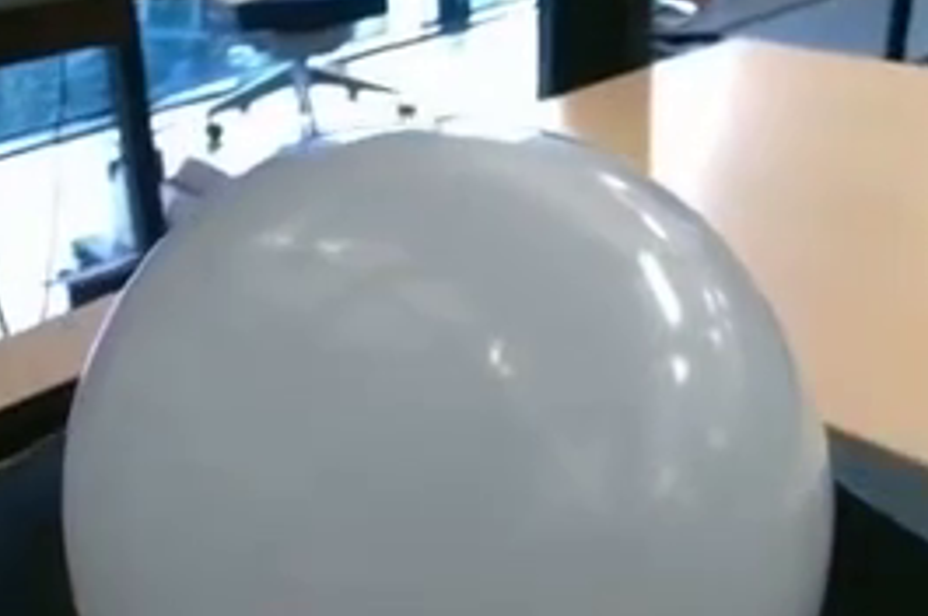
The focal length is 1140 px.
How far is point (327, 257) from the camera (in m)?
0.070
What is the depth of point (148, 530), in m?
0.068
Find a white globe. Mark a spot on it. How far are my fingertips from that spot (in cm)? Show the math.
Where the fingertips would meet: at (442, 446), depth ≈ 10.9 cm
White globe: at (442, 495), depth ≈ 6.4 cm
Ahead = object depth − fingertip depth = 6.4 − 10.9 = -4.5 cm
Right of the fingertips ≈ -0.4 cm
Down from the fingertips ≈ -0.5 cm
Straight-line distance = √(ahead² + right² + down²) = √((-4.5)² + (-0.4)² + (-0.5)²) = 4.5 cm
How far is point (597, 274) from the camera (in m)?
0.070
